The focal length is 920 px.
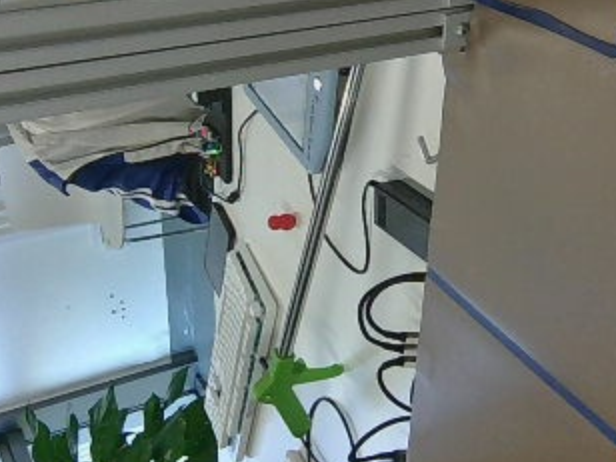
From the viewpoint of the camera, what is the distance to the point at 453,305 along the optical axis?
759 mm

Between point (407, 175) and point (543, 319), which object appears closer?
point (543, 319)

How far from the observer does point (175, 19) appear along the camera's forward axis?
0.543 meters

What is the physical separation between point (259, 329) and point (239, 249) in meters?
0.125

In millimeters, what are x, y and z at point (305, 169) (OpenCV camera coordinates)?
(-3, -71, 1055)

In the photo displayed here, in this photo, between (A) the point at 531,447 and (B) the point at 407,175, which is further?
(B) the point at 407,175

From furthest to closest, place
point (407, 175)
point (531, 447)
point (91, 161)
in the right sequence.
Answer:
point (91, 161)
point (407, 175)
point (531, 447)

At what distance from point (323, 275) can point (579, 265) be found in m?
0.552

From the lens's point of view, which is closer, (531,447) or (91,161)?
(531,447)

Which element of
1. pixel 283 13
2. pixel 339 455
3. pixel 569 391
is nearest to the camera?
pixel 283 13

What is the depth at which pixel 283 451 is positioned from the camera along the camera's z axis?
4.634ft

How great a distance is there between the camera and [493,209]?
2.227 feet

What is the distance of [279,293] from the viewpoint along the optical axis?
128.3 cm

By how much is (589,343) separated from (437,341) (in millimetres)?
194

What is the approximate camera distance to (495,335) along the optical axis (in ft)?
2.346

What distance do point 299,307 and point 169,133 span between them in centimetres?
70.1

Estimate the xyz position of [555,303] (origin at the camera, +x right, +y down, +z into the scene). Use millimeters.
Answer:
(171, 50, 641)

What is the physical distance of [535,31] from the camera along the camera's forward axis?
59.3 centimetres

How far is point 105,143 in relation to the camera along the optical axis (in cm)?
164.4

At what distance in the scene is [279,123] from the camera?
1100 millimetres

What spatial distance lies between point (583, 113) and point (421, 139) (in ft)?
1.000

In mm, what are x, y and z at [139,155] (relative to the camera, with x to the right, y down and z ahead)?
(-306, -138, 1680)

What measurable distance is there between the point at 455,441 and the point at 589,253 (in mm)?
274
